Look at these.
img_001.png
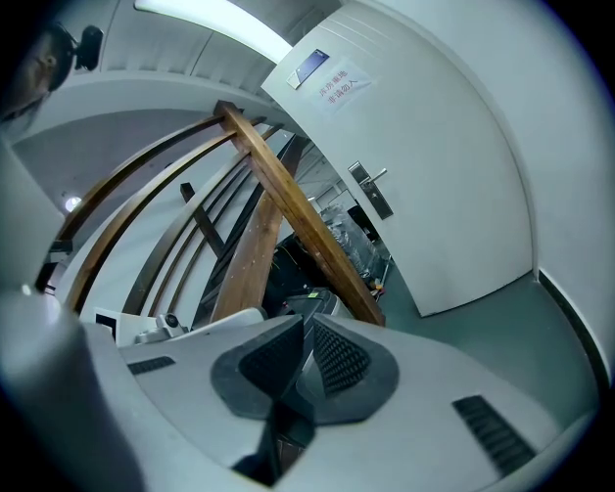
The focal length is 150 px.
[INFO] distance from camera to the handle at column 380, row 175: 25.2 in
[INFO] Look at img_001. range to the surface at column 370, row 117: 22.2 in
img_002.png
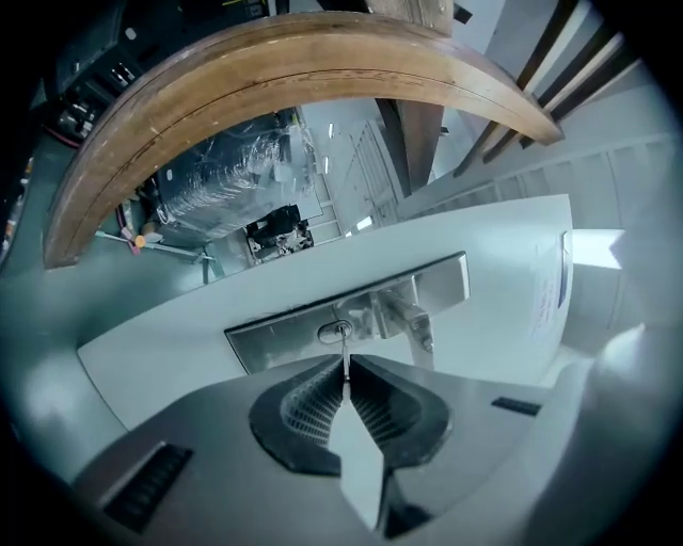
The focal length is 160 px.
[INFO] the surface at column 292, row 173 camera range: 26.9 in
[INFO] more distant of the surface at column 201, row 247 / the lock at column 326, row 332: the surface at column 201, row 247
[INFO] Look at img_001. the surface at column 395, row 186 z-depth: 26.1 in
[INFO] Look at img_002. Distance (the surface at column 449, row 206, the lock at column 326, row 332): 84.9 in
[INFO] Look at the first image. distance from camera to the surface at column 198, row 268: 63.1 in
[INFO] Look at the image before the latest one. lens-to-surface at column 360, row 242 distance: 64.1 in
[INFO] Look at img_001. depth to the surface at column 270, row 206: 38.1 in
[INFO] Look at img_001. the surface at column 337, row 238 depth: 57.8 in
